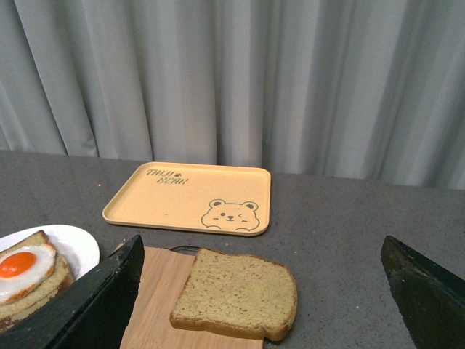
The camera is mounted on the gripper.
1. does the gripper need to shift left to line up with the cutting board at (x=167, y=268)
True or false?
true
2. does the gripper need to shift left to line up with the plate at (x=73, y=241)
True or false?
true
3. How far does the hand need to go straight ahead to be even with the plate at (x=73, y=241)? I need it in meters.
It's 0.265 meters.
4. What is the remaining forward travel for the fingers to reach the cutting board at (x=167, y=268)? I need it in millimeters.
212 millimeters forward.
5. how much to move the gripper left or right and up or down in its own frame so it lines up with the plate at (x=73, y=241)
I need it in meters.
Move 0.260 meters left and 0.244 meters down.
